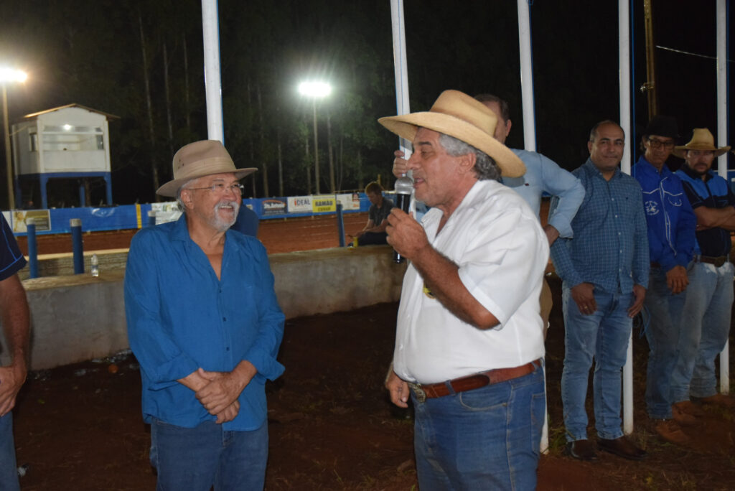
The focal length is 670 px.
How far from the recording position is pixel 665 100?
4206 centimetres

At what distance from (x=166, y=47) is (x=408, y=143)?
39.7 meters

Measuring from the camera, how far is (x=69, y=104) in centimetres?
3541

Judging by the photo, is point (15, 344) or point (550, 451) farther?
point (550, 451)

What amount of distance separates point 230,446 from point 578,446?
8.67ft

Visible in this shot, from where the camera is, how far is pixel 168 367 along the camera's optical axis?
2514 millimetres

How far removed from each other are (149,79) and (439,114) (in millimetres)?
41012

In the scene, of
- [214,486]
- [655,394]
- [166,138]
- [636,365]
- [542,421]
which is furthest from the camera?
[166,138]

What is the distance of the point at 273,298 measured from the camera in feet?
9.63

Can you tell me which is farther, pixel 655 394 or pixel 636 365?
pixel 636 365

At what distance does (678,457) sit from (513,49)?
47.9 m

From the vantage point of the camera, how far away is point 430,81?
43.8 meters

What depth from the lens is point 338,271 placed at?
885 centimetres

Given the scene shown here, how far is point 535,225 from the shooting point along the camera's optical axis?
224cm

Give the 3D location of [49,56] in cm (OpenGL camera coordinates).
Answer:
(-1789, 1063, -3750)

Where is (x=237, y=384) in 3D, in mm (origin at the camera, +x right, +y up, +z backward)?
(-514, -548, -2633)

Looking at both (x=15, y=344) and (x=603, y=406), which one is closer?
(x=15, y=344)

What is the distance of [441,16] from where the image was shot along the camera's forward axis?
45719 mm

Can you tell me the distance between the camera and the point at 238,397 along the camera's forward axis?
2680 millimetres

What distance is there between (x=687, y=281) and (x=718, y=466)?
1.35 m

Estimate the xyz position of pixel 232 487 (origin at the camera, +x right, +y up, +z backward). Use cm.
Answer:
(-55, -98, -271)

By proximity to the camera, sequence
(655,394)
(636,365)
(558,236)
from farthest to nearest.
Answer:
(636,365), (655,394), (558,236)

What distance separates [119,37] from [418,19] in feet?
61.5
